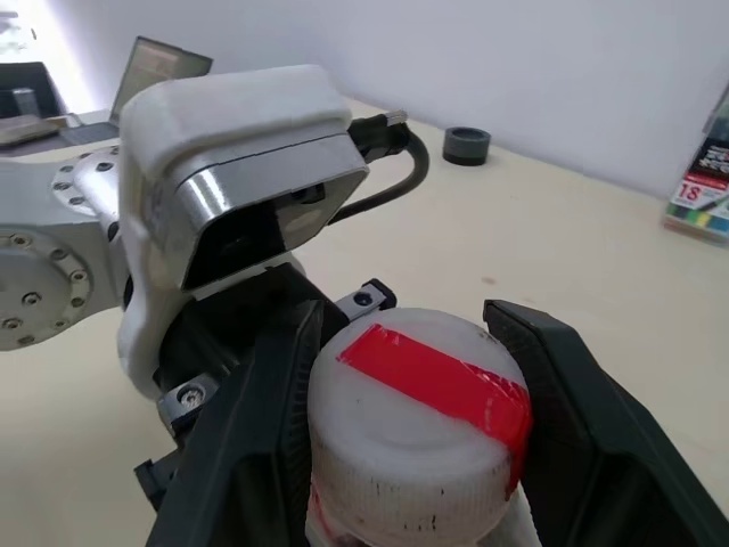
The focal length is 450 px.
> Quick one: the white cap at [422, 423] or point [145, 54], which is farther out from the camera?
Point [145, 54].
> Quick one: depth of point [381, 398]?
7.6 cm.
> For point [519, 448] and point [152, 370], whose distance to the camera is larger?
Point [152, 370].
